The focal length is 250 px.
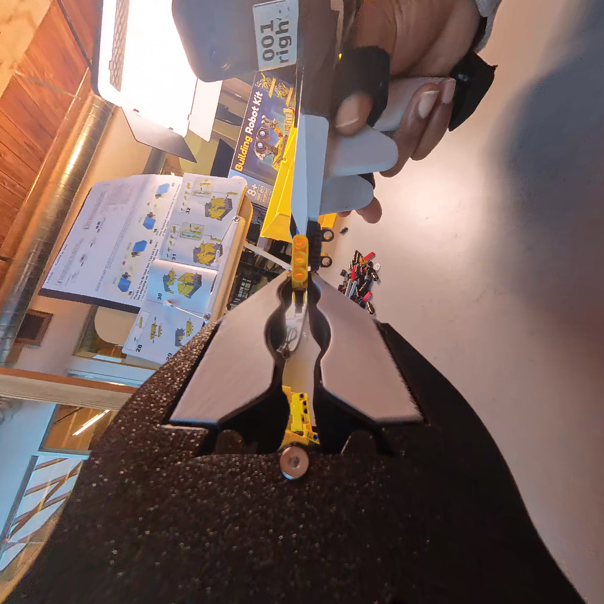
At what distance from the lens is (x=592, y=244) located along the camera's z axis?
4.54 inches

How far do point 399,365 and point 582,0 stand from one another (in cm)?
24.9

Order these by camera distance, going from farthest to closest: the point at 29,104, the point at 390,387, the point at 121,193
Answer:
the point at 29,104 → the point at 121,193 → the point at 390,387

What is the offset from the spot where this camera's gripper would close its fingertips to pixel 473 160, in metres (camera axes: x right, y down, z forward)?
(0.132, -0.094, 0.042)

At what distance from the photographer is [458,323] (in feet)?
0.555

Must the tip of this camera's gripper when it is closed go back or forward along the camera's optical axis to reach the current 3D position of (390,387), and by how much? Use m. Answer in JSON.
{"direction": "back", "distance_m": 0.080}

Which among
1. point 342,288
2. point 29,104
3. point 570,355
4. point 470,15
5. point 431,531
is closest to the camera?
point 431,531

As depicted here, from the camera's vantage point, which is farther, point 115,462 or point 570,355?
point 570,355

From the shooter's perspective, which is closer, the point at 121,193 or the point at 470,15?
the point at 470,15

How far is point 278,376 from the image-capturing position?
7.6 centimetres

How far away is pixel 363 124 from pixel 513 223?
0.351ft

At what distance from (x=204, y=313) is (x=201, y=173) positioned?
0.682m

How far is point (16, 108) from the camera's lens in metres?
2.592

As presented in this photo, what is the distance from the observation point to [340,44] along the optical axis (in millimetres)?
139

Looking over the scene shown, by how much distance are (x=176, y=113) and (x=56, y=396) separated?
8.359ft

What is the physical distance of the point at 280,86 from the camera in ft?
2.138

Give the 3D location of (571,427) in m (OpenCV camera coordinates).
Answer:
(0.112, 0.052, 0.106)

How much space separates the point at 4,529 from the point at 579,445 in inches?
197.18

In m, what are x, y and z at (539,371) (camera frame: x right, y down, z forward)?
(0.113, 0.033, 0.121)

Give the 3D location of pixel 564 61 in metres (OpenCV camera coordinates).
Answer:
(0.154, -0.142, 0.149)

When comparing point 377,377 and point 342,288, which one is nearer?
point 377,377

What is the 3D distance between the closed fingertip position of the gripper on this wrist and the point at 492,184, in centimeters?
14.7

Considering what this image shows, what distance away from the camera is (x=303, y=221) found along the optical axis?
138 mm

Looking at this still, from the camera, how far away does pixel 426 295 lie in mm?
202

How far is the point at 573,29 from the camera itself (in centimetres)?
15.0

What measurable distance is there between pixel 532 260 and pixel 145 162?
447.5 cm

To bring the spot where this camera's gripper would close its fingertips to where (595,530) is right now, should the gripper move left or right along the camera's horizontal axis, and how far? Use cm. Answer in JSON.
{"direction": "right", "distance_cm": 10.7}
